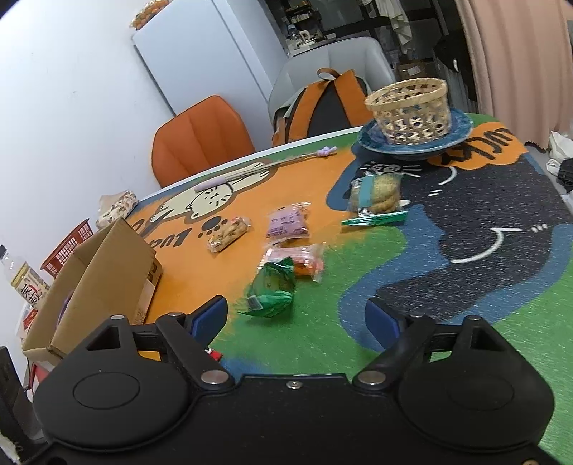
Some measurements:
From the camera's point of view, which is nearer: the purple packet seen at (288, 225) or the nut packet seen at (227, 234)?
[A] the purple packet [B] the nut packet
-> A
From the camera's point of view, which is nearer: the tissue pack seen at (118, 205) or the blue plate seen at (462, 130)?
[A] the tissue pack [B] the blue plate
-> B
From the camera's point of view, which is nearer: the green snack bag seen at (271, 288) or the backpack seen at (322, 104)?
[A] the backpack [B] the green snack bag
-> B
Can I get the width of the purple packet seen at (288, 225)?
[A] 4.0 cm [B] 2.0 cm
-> A
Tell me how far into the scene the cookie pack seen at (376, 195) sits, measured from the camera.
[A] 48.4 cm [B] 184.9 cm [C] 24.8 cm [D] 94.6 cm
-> C
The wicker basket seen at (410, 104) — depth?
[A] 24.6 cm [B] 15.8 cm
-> A
